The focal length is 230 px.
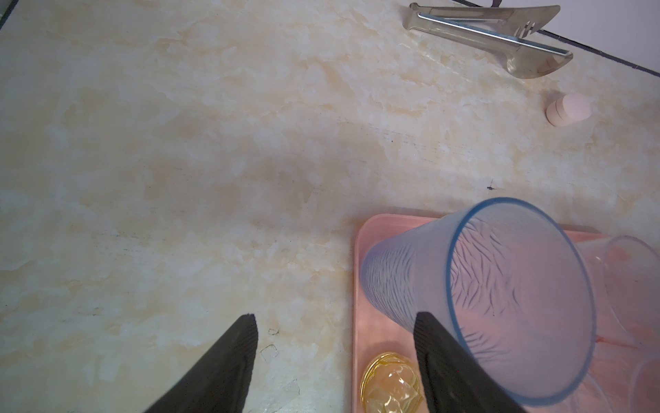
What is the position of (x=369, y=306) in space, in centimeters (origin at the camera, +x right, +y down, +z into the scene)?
(3.4, 9.9, 22.3)

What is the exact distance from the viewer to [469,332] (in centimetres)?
15.6

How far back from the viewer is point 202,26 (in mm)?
260

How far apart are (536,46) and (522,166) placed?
0.155 metres

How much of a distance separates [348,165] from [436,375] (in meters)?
0.203

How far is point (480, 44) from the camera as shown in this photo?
336 millimetres

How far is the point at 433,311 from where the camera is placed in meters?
0.103

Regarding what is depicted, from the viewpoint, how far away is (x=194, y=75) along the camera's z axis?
0.244 meters

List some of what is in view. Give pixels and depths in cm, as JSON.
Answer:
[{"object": "blue tumbler", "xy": [500, 286], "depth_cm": 15.5}]

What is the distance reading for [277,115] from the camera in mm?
254

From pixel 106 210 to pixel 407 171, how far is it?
29.5 cm

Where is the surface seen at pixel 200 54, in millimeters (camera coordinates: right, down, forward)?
(-146, -145, 251)

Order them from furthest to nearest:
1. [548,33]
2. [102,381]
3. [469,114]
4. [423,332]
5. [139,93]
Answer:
[548,33] > [469,114] > [139,93] > [102,381] > [423,332]

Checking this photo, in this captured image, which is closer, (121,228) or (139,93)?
(121,228)

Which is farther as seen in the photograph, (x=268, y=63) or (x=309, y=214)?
(x=268, y=63)

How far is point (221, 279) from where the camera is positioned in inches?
8.05

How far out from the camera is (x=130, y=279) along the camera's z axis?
0.622ft

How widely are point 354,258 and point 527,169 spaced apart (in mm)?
276
